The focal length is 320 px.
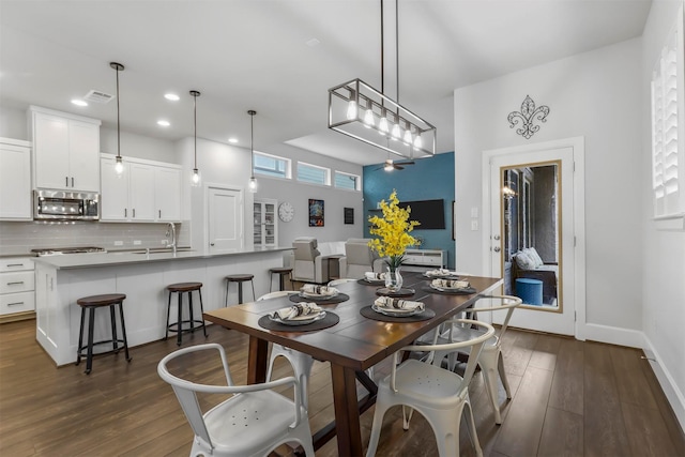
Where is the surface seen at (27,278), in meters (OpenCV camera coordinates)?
(-4.36, 0.70, 4.43)

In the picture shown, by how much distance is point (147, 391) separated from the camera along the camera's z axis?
241cm

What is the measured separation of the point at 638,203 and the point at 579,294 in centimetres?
104

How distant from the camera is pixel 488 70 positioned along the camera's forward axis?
3.64m

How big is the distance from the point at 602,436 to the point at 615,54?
3462 mm

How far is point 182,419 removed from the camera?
6.75 ft

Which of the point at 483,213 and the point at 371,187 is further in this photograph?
the point at 371,187

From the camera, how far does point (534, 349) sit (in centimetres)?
312

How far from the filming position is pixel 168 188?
6.04 metres

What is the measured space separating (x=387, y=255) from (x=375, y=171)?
26.5 feet

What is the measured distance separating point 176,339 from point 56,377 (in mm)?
1036

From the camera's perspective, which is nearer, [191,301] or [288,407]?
[288,407]

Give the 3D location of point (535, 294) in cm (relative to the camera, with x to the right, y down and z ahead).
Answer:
(220, 76, 365)

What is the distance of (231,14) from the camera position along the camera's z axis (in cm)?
269

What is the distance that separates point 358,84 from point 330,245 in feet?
21.4

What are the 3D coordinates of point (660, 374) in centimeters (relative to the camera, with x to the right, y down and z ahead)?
(236, 108, 237)

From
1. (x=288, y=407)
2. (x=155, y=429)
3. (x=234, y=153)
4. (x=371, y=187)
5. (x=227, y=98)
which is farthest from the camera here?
(x=371, y=187)

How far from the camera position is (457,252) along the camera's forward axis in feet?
13.3

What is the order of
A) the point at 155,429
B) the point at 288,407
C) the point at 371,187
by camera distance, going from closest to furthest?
the point at 288,407
the point at 155,429
the point at 371,187

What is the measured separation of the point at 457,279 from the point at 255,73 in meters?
3.11

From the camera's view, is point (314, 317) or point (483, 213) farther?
point (483, 213)

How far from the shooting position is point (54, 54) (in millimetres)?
3164

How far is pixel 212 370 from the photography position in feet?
8.91
